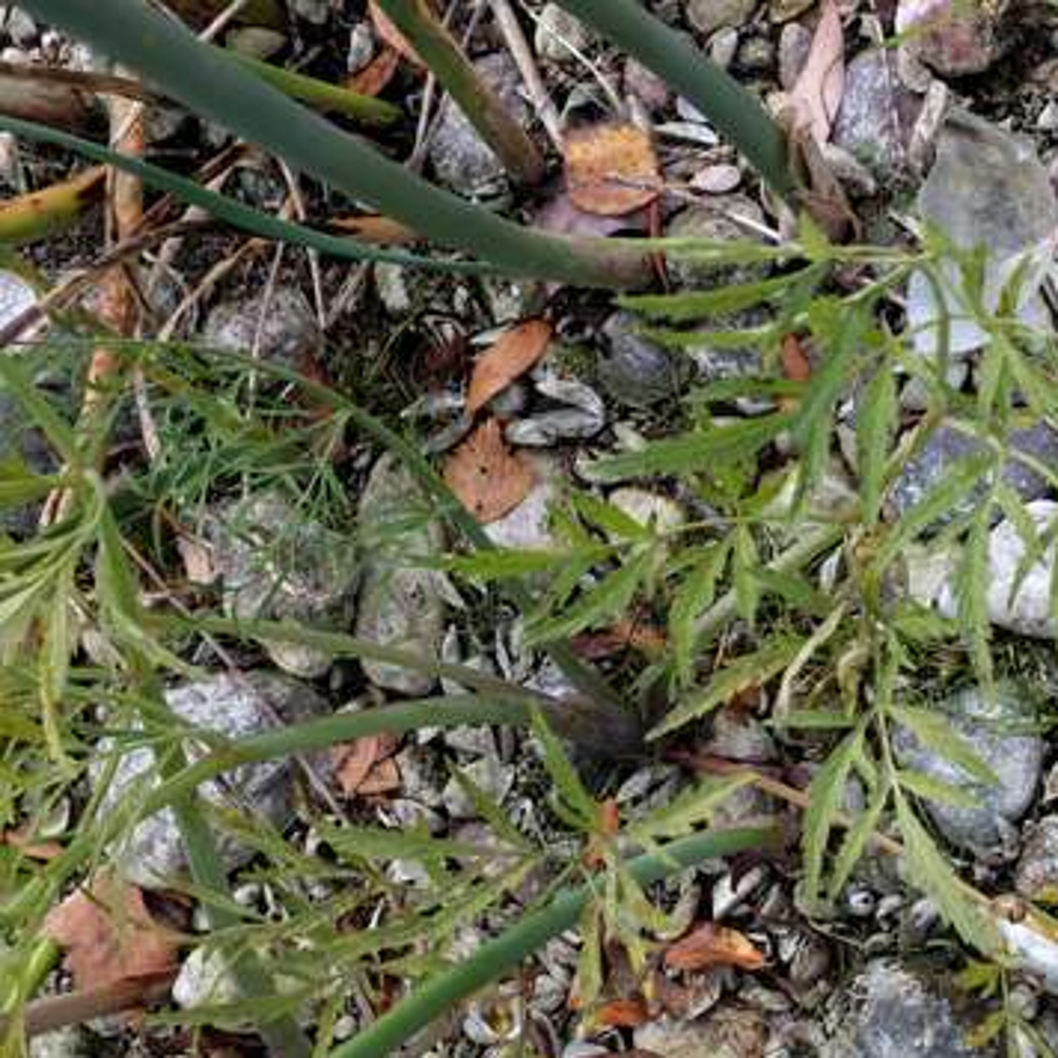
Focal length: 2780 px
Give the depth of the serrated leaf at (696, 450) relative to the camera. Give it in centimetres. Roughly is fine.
63
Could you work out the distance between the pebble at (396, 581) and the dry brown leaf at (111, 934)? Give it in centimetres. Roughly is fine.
13
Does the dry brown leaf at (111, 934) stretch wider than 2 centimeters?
Yes
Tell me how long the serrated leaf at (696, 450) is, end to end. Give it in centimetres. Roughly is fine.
5
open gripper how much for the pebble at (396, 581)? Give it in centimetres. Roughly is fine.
2
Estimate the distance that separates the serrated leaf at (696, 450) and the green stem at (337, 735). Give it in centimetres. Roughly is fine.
11
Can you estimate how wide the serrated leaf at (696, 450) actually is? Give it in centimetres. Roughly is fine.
1
